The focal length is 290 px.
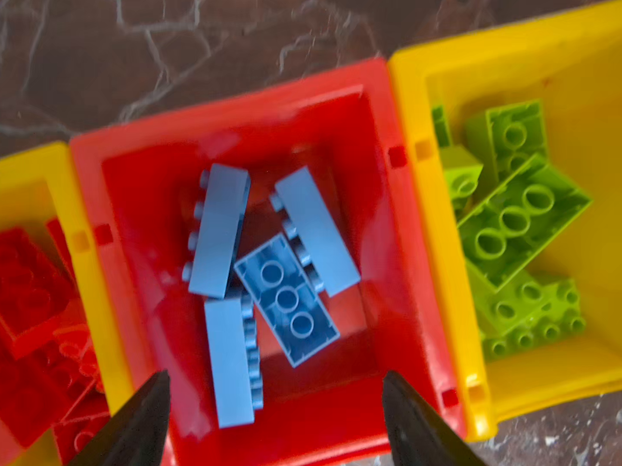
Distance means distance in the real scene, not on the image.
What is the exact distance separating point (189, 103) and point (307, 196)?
0.095 m

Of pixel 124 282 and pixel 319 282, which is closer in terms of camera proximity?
pixel 124 282

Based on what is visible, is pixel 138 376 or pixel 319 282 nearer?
pixel 138 376

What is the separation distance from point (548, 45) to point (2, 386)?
269mm

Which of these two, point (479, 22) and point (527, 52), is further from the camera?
point (479, 22)

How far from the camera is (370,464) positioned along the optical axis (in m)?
0.206

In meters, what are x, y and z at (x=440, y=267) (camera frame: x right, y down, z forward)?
(0.047, 0.012, 0.116)

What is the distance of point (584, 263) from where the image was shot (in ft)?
0.607

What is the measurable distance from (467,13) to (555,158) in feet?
0.325

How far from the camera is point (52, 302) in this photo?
5.40 inches

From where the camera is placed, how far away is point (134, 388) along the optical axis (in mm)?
103

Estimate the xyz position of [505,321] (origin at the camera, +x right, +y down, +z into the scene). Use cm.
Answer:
(9.6, 4.1, 16.1)

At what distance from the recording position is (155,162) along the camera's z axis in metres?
0.117

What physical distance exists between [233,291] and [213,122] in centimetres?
9.1

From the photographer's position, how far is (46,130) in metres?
0.160

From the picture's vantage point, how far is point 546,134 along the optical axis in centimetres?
18.6

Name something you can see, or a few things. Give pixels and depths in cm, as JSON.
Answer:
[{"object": "flanking yellow bins", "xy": [601, 79], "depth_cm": 15.4}, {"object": "glossy red bin", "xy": [311, 440], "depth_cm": 15.9}]

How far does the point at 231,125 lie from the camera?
0.103 meters
